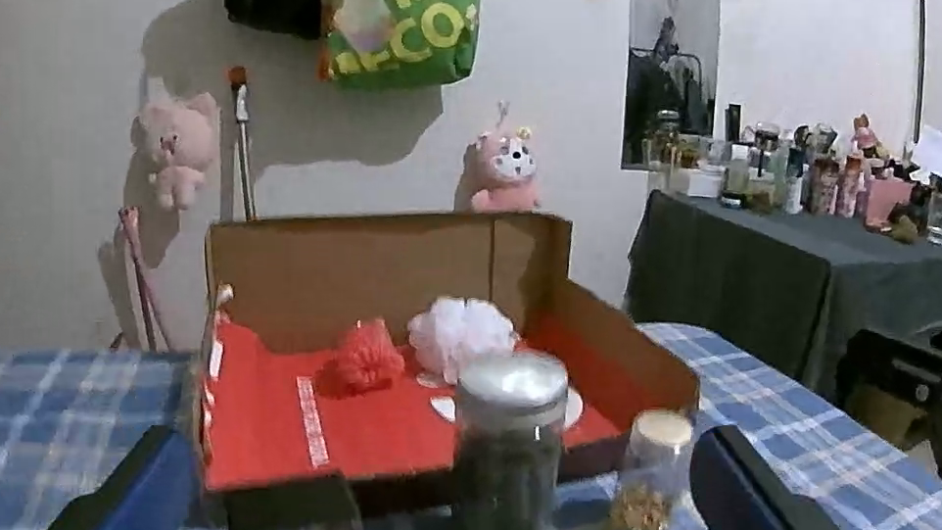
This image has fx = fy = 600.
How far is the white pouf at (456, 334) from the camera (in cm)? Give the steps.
Physical span ≈ 9.0 cm
Edge pixels: (415, 358), (501, 310)
Span in the image = √((501 - 415)² + (358 - 310)²) = 98 px
Depth = focal length × physical span / span in the image = 600 × 9.0 / 98 = 55.1 cm
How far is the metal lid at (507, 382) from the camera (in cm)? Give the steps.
Physical span ≈ 5.5 cm
Edge pixels: (457, 382), (567, 382)
Span in the image = 567 - 457 = 110 px
Depth = focal length × physical span / span in the image = 600 × 5.5 / 110 = 30.0 cm
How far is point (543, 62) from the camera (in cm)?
139.5
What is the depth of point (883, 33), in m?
1.56
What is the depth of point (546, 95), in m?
1.42
